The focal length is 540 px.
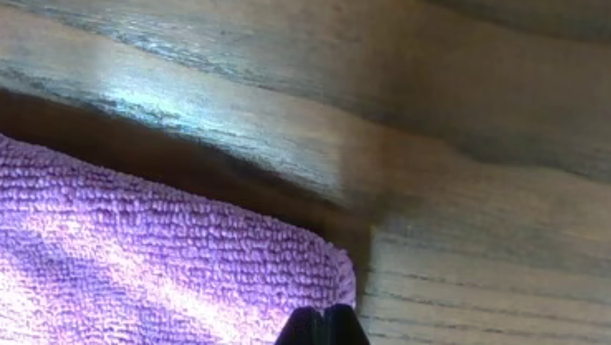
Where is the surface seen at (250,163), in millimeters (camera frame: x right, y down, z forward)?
(-11, -2, 112)

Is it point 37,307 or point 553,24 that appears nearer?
point 553,24

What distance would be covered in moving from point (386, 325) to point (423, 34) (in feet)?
0.21

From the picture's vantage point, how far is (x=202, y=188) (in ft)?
0.38

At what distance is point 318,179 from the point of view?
0.11 metres

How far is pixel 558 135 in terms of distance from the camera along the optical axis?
0.343 feet

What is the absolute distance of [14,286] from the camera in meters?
0.12

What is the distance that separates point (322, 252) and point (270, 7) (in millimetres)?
49

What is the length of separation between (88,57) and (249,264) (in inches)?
2.05

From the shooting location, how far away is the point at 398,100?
4.12 inches

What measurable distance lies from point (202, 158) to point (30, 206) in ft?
0.11

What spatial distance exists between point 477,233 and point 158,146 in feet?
0.23

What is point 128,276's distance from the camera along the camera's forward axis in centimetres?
11.3

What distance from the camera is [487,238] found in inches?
4.47

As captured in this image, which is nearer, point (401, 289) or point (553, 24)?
point (553, 24)

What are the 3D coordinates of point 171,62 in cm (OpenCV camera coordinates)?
(-2.6, -2.2, 10.6)

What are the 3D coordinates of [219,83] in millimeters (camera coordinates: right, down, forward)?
(-17, -18, 106)

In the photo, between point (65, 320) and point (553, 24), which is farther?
point (65, 320)

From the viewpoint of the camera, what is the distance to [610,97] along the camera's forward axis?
0.10m

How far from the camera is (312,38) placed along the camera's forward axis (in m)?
0.10
